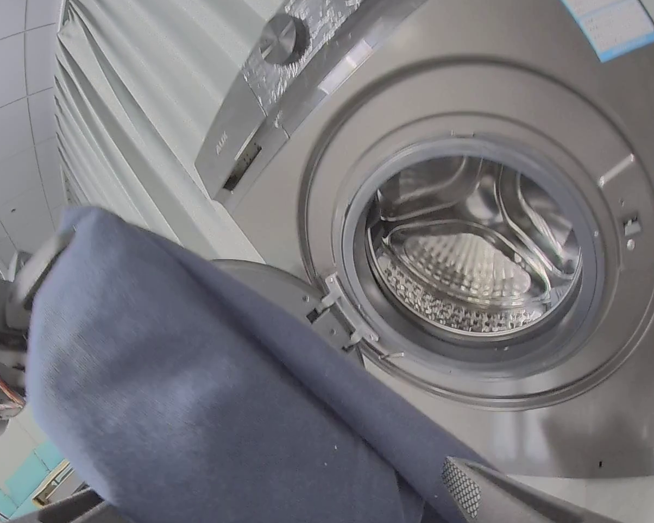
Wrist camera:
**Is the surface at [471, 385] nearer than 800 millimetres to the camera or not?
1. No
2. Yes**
2.

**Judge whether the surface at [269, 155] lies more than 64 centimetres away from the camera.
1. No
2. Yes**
1.

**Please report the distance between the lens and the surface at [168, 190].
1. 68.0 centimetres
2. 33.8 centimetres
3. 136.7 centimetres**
3.

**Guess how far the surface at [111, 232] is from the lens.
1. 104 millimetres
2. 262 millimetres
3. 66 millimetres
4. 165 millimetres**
1.

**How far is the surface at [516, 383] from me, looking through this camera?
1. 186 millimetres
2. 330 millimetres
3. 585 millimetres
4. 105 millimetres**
2.

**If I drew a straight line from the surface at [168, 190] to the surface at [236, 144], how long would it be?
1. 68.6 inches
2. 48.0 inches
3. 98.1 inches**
2.

